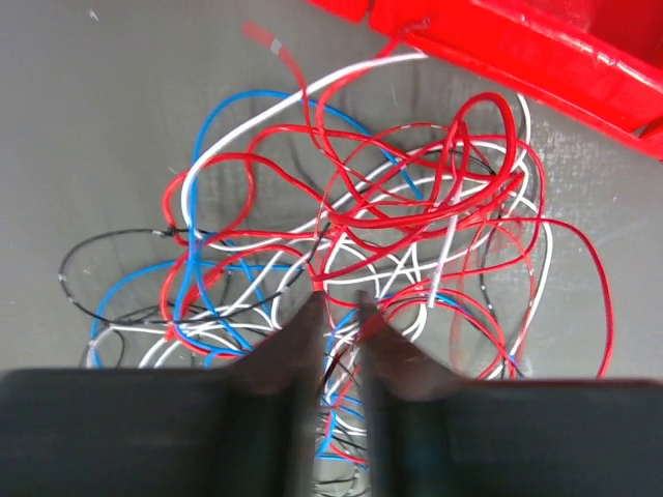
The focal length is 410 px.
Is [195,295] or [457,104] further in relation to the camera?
[195,295]

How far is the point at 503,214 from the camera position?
0.192 meters

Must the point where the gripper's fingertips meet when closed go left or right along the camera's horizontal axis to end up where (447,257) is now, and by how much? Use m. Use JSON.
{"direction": "right", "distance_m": 0.054}

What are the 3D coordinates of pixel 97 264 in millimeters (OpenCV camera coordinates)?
(-128, 8, 215)

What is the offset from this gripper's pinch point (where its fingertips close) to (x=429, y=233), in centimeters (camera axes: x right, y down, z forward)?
(4.2, -2.7, 4.0)

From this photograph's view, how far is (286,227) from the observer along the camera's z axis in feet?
0.658

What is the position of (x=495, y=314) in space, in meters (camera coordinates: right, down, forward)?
(0.085, 0.035, 0.215)

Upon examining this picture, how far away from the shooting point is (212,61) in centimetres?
17.1

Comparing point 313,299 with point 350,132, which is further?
point 350,132

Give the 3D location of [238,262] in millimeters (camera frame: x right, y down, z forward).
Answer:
(-51, 7, 209)

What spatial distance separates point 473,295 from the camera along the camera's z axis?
0.693 feet

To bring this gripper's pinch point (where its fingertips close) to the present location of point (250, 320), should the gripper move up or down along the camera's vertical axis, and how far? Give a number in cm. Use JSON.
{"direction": "down", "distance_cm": 2.0}

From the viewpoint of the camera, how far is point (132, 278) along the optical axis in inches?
8.57

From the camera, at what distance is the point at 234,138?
0.184 meters

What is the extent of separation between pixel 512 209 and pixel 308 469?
15.2 cm

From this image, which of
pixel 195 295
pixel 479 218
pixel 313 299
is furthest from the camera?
pixel 195 295

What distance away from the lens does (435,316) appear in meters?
0.218

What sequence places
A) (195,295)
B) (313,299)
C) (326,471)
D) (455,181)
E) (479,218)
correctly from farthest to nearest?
(326,471)
(195,295)
(479,218)
(455,181)
(313,299)

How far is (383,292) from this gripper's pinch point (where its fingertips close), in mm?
68

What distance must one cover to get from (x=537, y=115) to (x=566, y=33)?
0.055m

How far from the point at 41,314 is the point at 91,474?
0.254 metres

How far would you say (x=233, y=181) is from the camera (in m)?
0.192

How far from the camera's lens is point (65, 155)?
0.191 m

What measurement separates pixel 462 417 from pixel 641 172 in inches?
7.94

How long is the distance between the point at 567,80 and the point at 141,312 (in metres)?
0.228

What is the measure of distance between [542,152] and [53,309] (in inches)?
10.64

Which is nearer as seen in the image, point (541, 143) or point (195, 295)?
point (541, 143)
